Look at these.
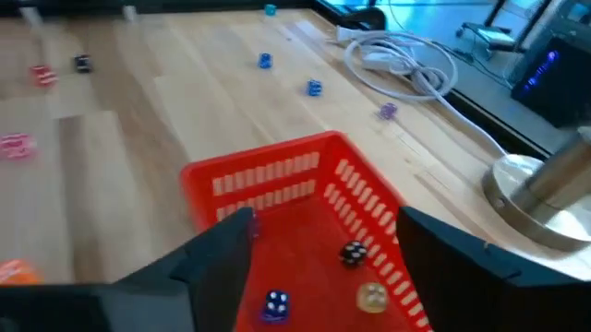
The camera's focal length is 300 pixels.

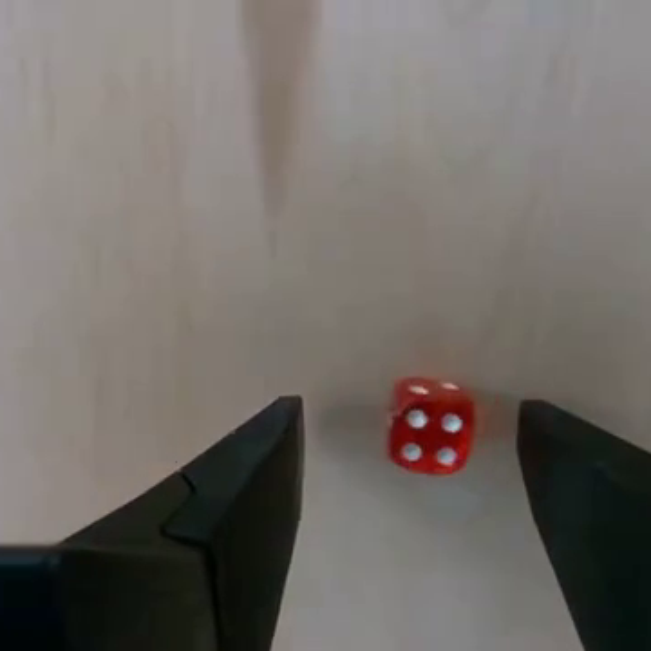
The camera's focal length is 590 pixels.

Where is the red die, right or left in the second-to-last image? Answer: Left
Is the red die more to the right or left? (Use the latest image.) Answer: Right
